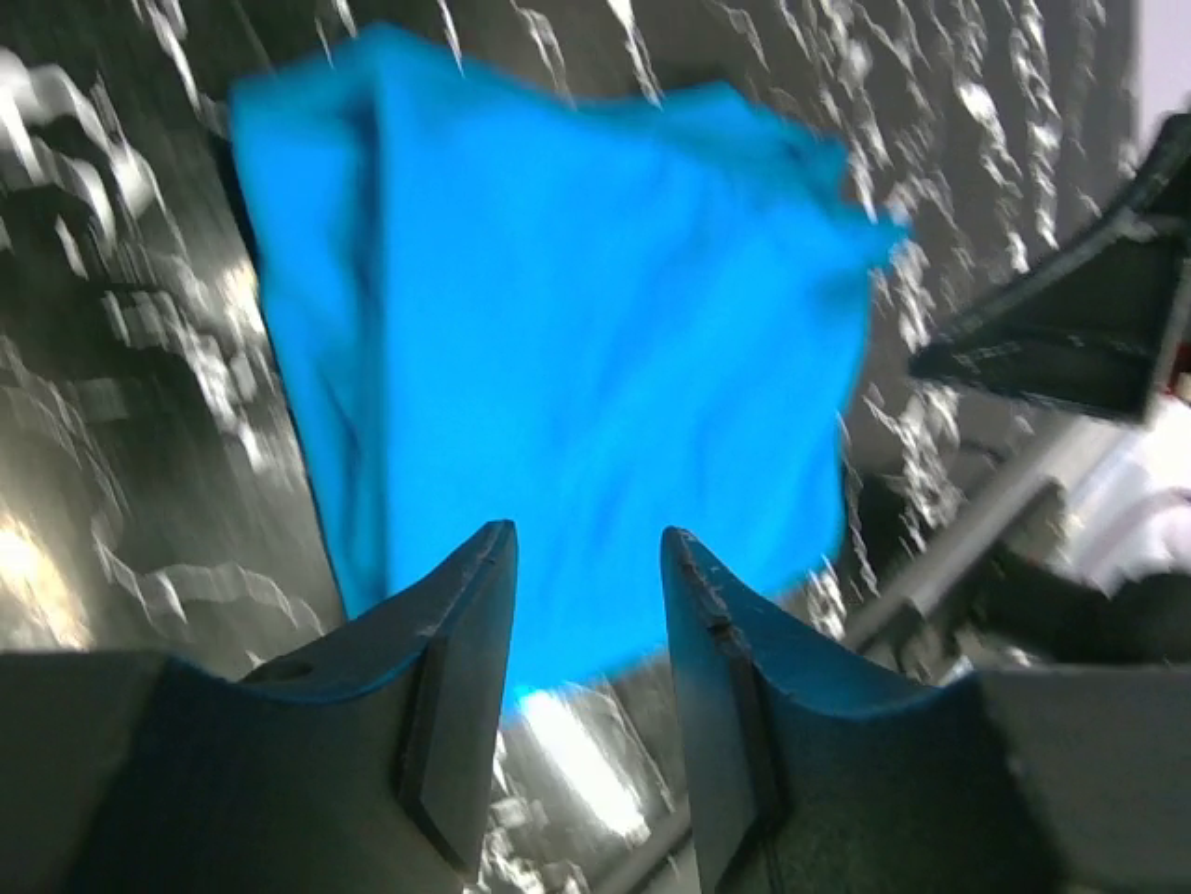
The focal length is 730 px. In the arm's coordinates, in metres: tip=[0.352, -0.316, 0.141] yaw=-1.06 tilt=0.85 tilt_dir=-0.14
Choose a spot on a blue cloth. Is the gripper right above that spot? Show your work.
Blue cloth: at (577, 325)
Going straight down, the gripper lands at: (413, 454)
Offset right in the image ~ 0.062 m
Offset up in the image ~ 0.039 m
Image right, in the arm's axes = (cos(yaw), sin(yaw)) = (cos(-1.06), sin(-1.06)) = (0.489, -0.872)
Image up, in the arm's axes = (-sin(yaw), cos(yaw)) = (0.872, 0.489)
Move = offset right * image right + offset up * image up = 0.062 * (0.489, -0.872) + 0.039 * (0.872, 0.489) = (0.064, -0.035) m
Target = tip + move = (0.352, -0.316) + (0.064, -0.035) = (0.416, -0.351) m
Distance to move = sqrt(0.064**2 + (-0.035)**2) = 0.073 m
Lined up (within 0.02 m)? 0.073 >= 0.02, so no
